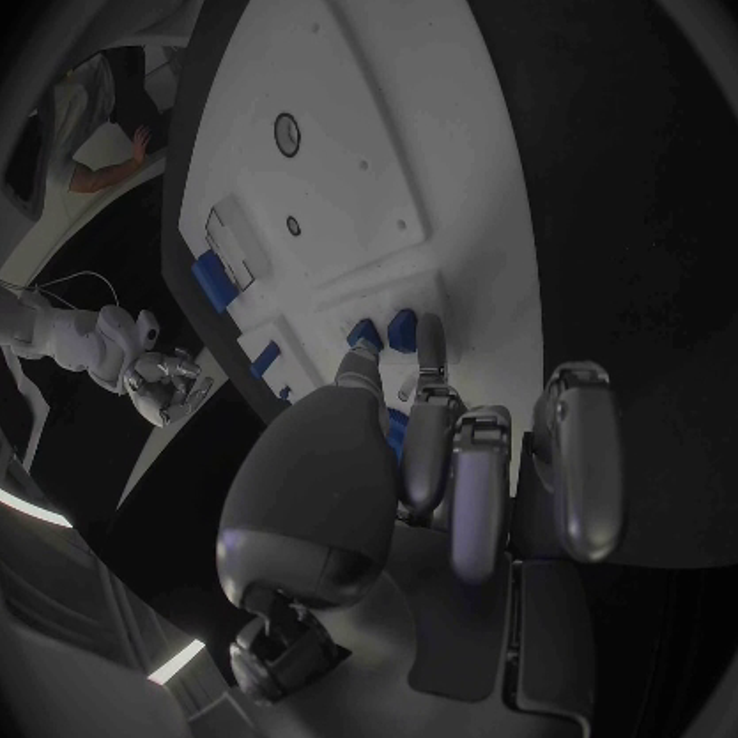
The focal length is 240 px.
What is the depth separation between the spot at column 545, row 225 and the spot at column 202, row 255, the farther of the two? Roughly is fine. 15 centimeters, approximately.
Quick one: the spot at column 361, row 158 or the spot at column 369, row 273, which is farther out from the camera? The spot at column 369, row 273 is deeper.
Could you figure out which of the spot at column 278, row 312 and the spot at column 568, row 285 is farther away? The spot at column 278, row 312 is deeper.
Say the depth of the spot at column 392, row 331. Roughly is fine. 14 centimeters from the camera.
